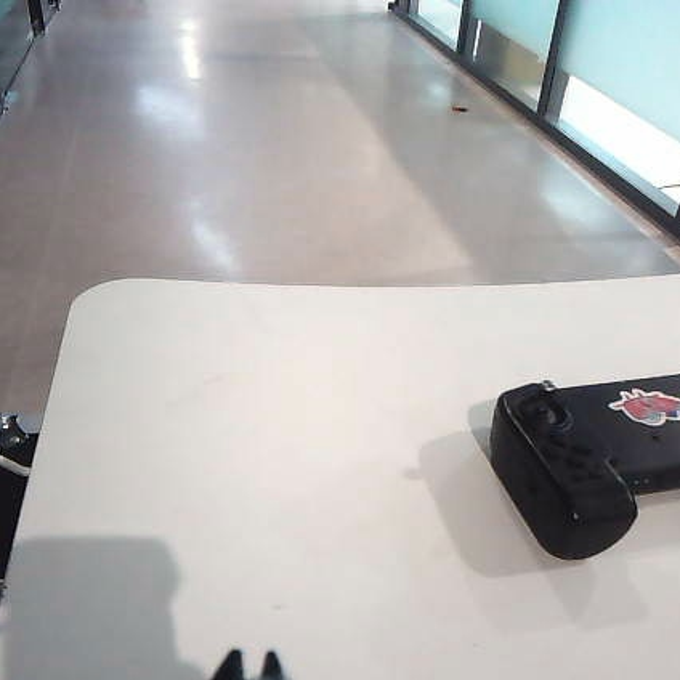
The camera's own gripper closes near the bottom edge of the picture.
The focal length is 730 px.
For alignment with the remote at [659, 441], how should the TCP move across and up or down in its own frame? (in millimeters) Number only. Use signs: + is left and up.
-200, -150

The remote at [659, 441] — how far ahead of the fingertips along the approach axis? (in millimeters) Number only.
287

